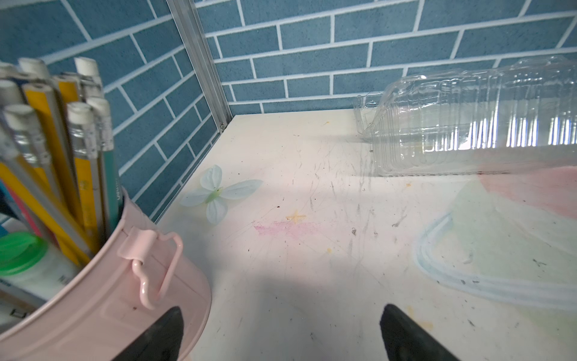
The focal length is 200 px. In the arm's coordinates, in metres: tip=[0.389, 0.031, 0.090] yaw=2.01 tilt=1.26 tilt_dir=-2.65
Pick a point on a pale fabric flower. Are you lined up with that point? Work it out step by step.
Pale fabric flower: at (219, 195)
Where the gripper would land, going straight down: (298, 345)
Gap right in the image ≈ -0.102 m
Gap up in the image ≈ 0.165 m
Image right, in the arm's axes = (cos(yaw), sin(yaw)) = (cos(2.01), sin(2.01)) = (-0.425, 0.905)
Image up, in the arm's axes = (-sin(yaw), cos(yaw)) = (-0.905, -0.425)
Move = gap right * image right + gap up * image up = -0.102 * (-0.425, 0.905) + 0.165 * (-0.905, -0.425) = (-0.106, -0.162) m
Goal = tip + move = (0.389, 0.031) + (-0.106, -0.162) = (0.283, -0.131) m
Distance to move = sqrt((-0.106)^2 + (-0.162)^2) = 0.194 m
Lined up (within 0.02 m)? 0.194 >= 0.02, so no
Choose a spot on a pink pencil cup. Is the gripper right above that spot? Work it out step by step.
Pink pencil cup: at (109, 296)
Where the gripper would land, going straight down: (298, 345)
Gap right in the image ≈ -0.084 m
Gap up in the image ≈ 0.004 m
Image right, in the arm's axes = (cos(yaw), sin(yaw)) = (cos(2.01), sin(2.01)) = (-0.425, 0.905)
Image up, in the arm's axes = (-sin(yaw), cos(yaw)) = (-0.905, -0.425)
Move = gap right * image right + gap up * image up = -0.084 * (-0.425, 0.905) + 0.004 * (-0.905, -0.425) = (0.032, -0.078) m
Goal = tip + move = (0.389, 0.031) + (0.032, -0.078) = (0.421, -0.047) m
Distance to move = sqrt(0.032^2 + (-0.078)^2) = 0.084 m
Lined up (within 0.02 m)? 0.084 >= 0.02, so no
